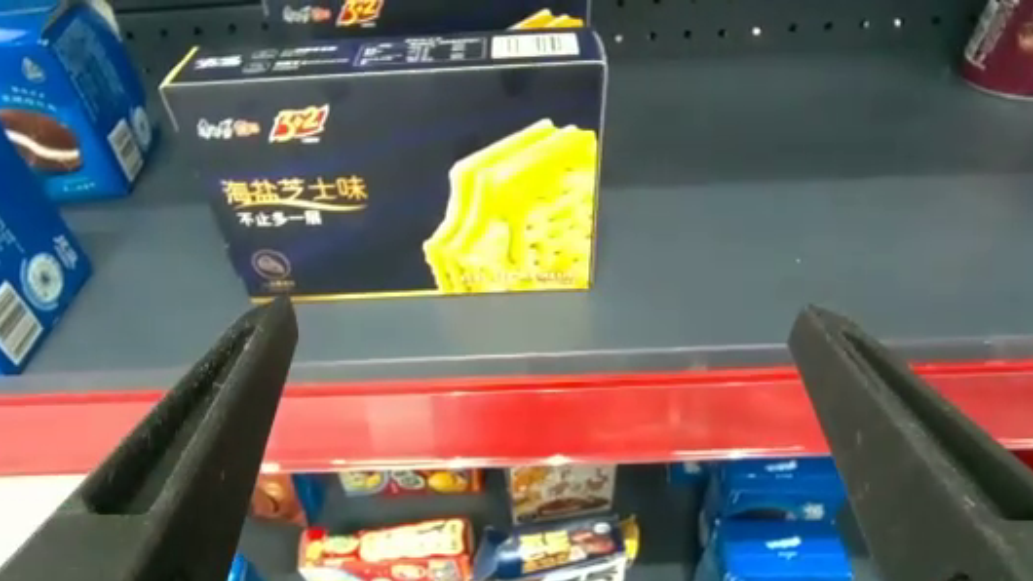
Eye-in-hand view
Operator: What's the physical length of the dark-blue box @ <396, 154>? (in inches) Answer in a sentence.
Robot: Lengthwise, the dark-blue box @ <396, 154> comes in at around 6.2 inches.
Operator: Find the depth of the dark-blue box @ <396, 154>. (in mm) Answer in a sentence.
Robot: The estimated depth of the dark-blue box @ <396, 154> from the camera is 247 millimeters.
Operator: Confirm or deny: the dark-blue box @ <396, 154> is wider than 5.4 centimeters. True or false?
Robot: True.
